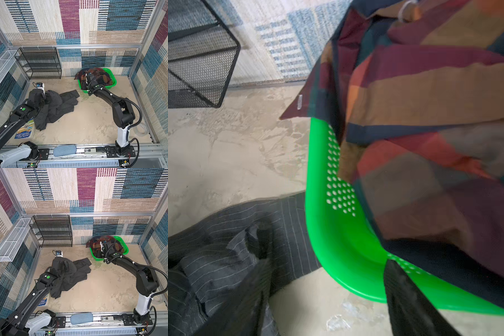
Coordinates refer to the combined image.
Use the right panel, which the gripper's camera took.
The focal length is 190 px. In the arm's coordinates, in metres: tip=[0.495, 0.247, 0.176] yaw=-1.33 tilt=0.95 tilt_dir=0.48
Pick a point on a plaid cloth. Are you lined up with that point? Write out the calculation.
Plaid cloth: pixel (469, 116)
Spot straight below the gripper: (351, 269)
Offset right in the image ≈ 0.090 m
Offset up in the image ≈ 0.082 m
Image right, in the arm's axes = (cos(yaw), sin(yaw)) = (cos(-1.33), sin(-1.33)) = (0.238, -0.971)
Image up, in the arm's axes = (-sin(yaw), cos(yaw)) = (0.971, 0.238)
Move = offset right × image right + offset up × image up = 0.090 × (0.238, -0.971) + 0.082 × (0.971, 0.238) = (0.101, -0.068) m
Goal = tip + move = (0.495, 0.247) + (0.101, -0.068) = (0.596, 0.179) m
Length of the move = √(0.101² + (-0.068)²) = 0.122 m
Lined up (within 0.02 m)? 0.122 ≥ 0.02, so no
